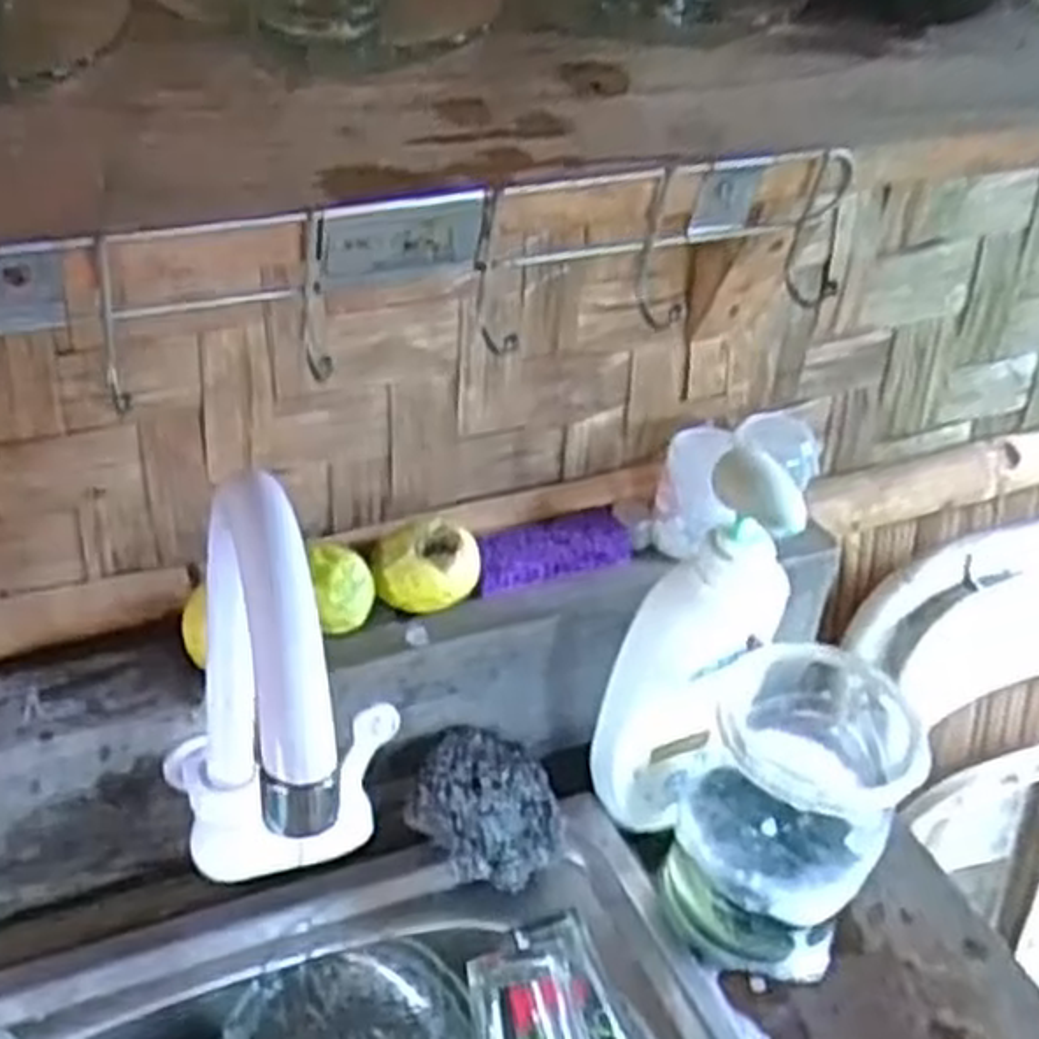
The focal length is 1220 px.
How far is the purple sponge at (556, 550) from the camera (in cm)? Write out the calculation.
Opposite edges: (481, 565), (631, 530)
Physical span ~ 9.0 cm
Span in pixels = sqrt((631 - 481)**2 + (565 - 530)**2) = 154 px
Distance = focal length * physical span / span in pixels = 1220 * 9.0 / 154 = 71.3 cm
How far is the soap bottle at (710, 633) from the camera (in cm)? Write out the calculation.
Opposite edges: (787, 470), (607, 810)
Physical span ~ 20.4 cm
Span in pixels = sqrt((787 - 607)**2 + (810 - 470)**2) = 385 px
Distance = focal length * physical span / span in pixels = 1220 * 20.4 / 385 = 64.6 cm
